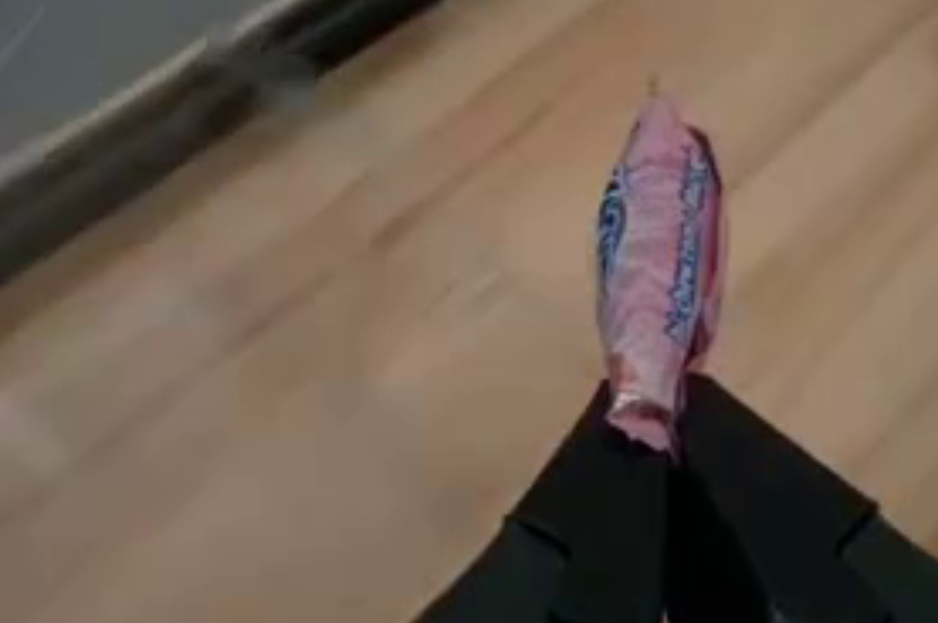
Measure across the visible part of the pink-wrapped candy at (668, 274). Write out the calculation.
Real size ≈ 1.3 cm
Opposite edges: (597, 274), (722, 274)
Size in pixels = 722 - 597 = 125 px
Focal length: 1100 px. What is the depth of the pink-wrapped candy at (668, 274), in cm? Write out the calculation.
Distance = focal length × real size / size in pixels = 1100 × 1.3 / 125 = 11.4 cm
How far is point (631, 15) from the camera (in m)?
0.42
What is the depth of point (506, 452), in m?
0.32
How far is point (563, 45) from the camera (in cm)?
40.8
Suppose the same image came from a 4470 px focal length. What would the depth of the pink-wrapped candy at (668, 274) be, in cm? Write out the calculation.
Distance = focal length × real size / size in pixels = 4470 × 1.3 / 125 = 46.5 cm
